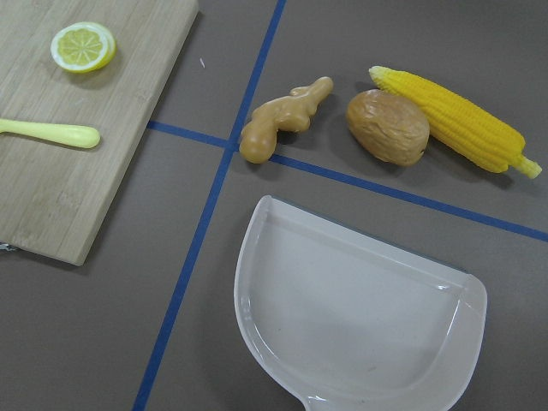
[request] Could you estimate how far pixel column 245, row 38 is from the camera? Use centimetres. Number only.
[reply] 47
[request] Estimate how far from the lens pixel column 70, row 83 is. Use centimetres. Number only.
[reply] 42
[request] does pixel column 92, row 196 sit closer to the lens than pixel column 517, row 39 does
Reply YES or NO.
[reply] YES
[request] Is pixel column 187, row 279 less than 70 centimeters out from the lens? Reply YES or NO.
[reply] YES
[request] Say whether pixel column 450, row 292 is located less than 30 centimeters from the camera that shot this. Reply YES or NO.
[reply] NO
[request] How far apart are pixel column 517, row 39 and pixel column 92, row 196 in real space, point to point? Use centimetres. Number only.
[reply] 54
